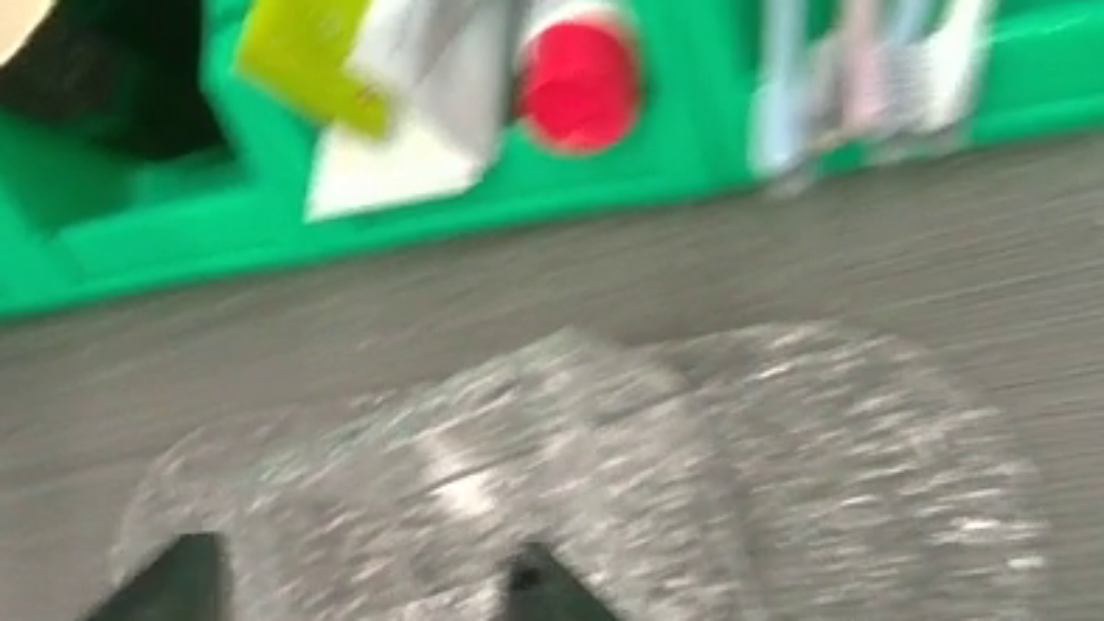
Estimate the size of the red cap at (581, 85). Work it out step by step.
Physical span ≈ 3.1 cm
Edge pixels: (581, 21), (581, 153)
Span in pixels = 153 - 21 = 132 px
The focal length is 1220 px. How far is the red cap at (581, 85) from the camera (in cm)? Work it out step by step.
Depth = focal length · physical span / span in pixels = 1220 · 3.1 / 132 = 28.7 cm
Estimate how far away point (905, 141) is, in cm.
28.1
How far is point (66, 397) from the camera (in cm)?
45.3
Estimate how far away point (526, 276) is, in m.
0.361
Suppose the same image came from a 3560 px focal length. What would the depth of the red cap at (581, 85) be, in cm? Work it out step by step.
Depth = focal length · physical span / span in pixels = 3560 · 3.1 / 132 = 83.6 cm
